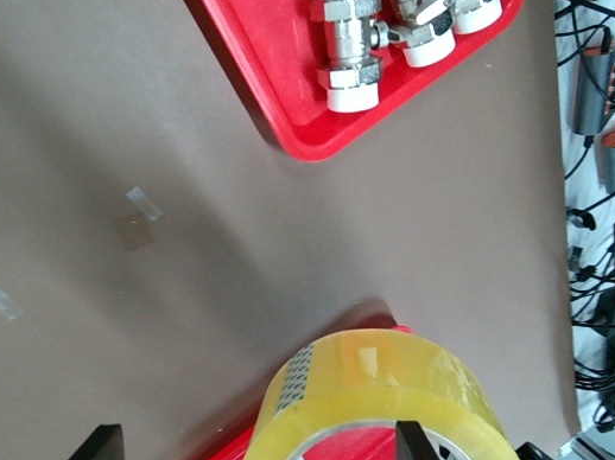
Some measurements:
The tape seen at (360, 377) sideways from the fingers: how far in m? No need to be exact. right by 0.04
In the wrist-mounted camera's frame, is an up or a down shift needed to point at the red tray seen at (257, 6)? up
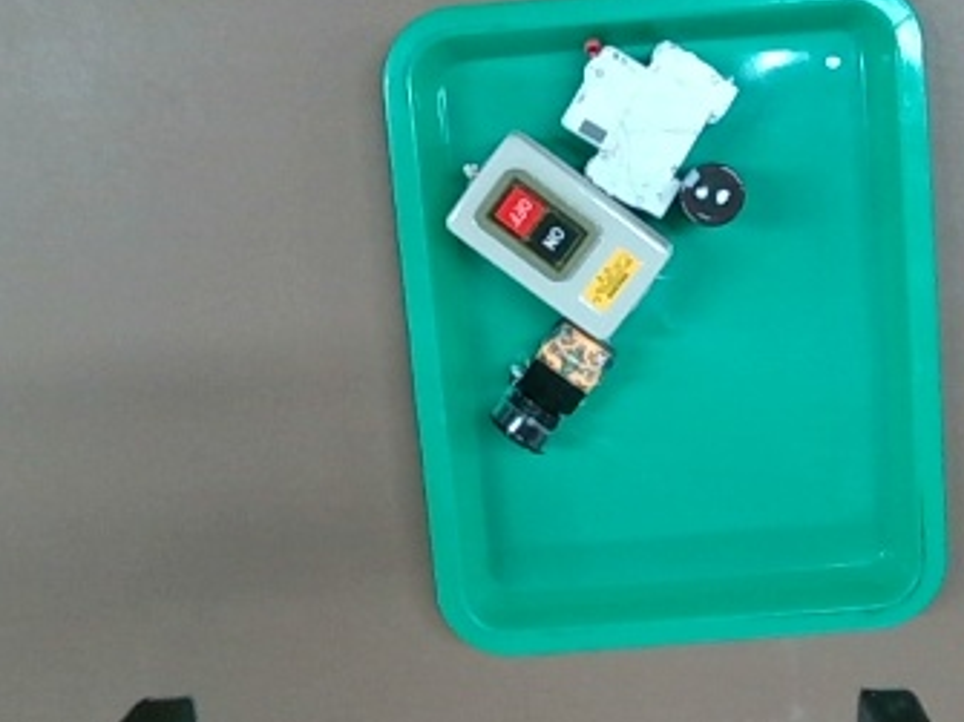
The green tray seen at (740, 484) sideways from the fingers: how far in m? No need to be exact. right by 0.08
